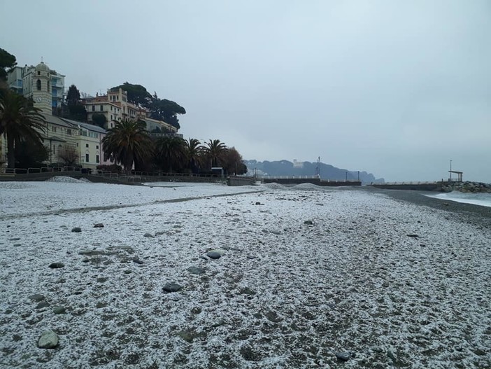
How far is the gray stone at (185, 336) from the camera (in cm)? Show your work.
Edges: (178, 335), (195, 335)
Physical size ≈ 18.1 cm
Apparent size = 195 - 178 = 17 px
Focal length ≈ 310 px
Distance = focal length × physical size / apparent size = 310 × 18.1 / 17 = 330.1 cm
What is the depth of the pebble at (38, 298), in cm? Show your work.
Edges: (28, 297), (45, 297)
Physical size ≈ 20.0 cm
Apparent size = 45 - 28 = 17 px
Distance = focal length × physical size / apparent size = 310 × 20.0 / 17 = 364.7 cm
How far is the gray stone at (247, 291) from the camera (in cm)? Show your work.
Edges: (239, 290), (255, 293)
Physical size ≈ 22.5 cm
Apparent size = √((255 - 239)² + (293 - 290)²) = 16 px
Distance = focal length × physical size / apparent size = 310 × 22.5 / 16 = 435.9 cm
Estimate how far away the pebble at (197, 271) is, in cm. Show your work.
Edges: (187, 269), (205, 272)
Physical size ≈ 28.3 cm
Apparent size = √((205 - 187)² + (272 - 269)²) = 18 px
Distance = focal length × physical size / apparent size = 310 × 28.3 / 18 = 487.4 cm
